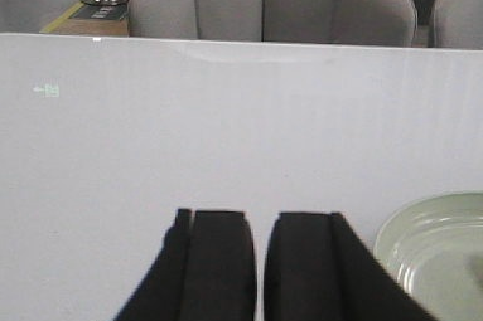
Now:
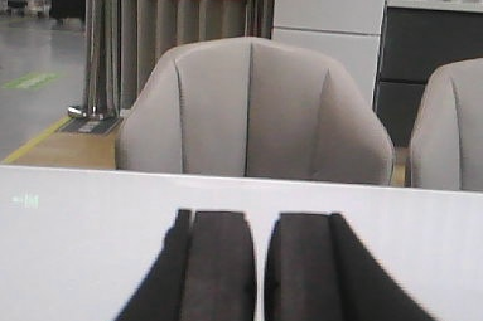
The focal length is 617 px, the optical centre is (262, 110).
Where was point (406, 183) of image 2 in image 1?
[429, 44]
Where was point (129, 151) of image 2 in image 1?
[141, 19]
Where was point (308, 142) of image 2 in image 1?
[326, 7]
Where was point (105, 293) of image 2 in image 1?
[124, 145]
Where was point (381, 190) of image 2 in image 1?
[402, 52]
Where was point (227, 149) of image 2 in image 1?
[243, 16]
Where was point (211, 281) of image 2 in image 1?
on the gripper
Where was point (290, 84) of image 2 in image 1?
out of view
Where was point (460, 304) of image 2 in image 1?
out of view
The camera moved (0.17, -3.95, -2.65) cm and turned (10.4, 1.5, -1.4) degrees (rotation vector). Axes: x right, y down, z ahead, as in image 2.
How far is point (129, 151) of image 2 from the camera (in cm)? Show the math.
In image 1: (141, 19)
Lens distortion: small
Corrected for the turn = (141, 19) rotated by (-10.4, -1.5, 1.4) degrees = (126, 128)
Disparity in y = 128 - 151 = -23 px
Pixels from centre = 128 - 110 = 18 px
Depth = (focal length * move down - pixels from centre * move ahead) / disparity = (617 * (-3.95) - 18 * (-2.65)) / (-23) = (-2437.15 - (-47.7)) / (-23) = -2389.45 / (-23) = 103.9 cm
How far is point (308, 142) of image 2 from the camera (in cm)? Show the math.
In image 1: (326, 7)
Lens distortion: small
Corrected for the turn = (326, 7) rotated by (-10.4, -1.5, 1.4) degrees = (310, 121)
Disparity in y = 121 - 142 = -21 px
Pixels from centre = 121 - 110 = 11 px
Depth = (focal length * move down - pixels from centre * move ahead) / disparity = (617 * (-3.95) - 11 * (-2.65)) / (-21) = (-2437.15 - (-29.15)) / (-21) = -2408 / (-21) = 114.7 cm
